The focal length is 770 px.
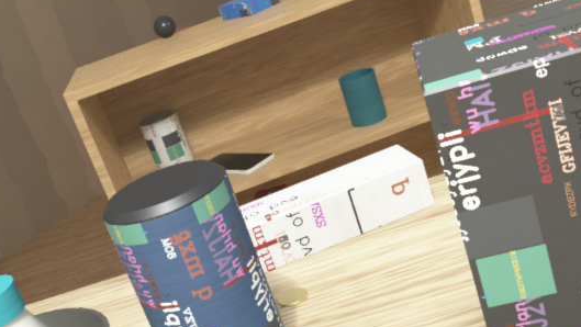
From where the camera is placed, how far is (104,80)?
1.217 metres

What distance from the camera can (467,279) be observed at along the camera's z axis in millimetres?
448

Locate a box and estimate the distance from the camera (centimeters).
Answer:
(336, 206), 53.7 centimeters

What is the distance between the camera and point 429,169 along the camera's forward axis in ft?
5.471

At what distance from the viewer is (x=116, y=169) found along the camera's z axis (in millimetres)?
1379

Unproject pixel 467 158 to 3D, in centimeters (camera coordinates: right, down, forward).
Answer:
(4.8, -0.1, 20.8)

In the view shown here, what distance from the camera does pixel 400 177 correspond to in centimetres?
54.2

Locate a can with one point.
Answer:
(201, 286)

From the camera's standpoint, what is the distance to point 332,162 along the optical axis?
1622mm

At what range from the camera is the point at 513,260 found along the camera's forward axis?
218 millimetres

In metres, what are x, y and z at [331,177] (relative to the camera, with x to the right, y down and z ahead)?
(0.030, 0.010, 0.566)

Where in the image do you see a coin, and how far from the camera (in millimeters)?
[292, 297], 488 millimeters

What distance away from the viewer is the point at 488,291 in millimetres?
222
